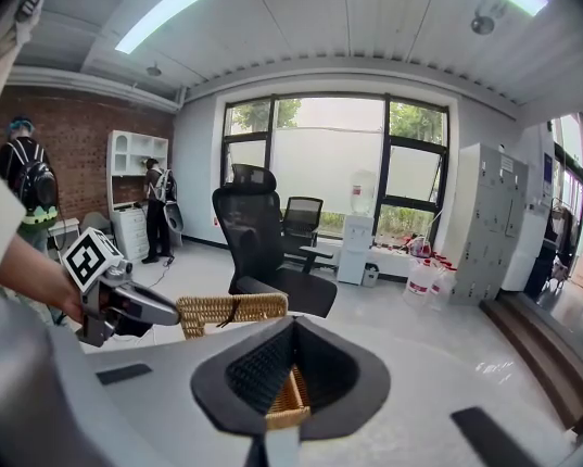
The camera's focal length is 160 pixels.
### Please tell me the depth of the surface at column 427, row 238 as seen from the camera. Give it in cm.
About 196.5 centimetres

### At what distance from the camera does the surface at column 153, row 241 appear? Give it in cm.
About 204.8 centimetres

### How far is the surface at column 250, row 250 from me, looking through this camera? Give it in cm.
About 91.4 centimetres

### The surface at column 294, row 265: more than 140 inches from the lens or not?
Nope

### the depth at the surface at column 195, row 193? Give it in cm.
About 274.1 centimetres

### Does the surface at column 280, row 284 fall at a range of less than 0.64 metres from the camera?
Nope

